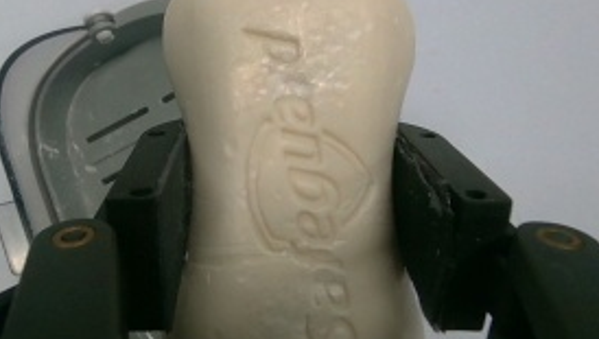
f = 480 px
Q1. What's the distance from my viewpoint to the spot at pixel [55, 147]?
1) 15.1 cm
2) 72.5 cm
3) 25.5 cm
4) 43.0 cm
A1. 1)

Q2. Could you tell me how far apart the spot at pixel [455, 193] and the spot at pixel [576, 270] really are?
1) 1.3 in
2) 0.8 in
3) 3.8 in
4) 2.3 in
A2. 2)

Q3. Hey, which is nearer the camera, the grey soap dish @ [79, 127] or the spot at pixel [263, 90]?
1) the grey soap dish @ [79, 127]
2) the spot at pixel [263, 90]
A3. 2)

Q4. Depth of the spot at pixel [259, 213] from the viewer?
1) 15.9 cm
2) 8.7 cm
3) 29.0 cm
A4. 2)

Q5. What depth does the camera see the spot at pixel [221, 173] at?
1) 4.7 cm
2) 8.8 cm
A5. 2)

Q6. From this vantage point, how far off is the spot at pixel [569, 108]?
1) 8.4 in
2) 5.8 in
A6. 1)

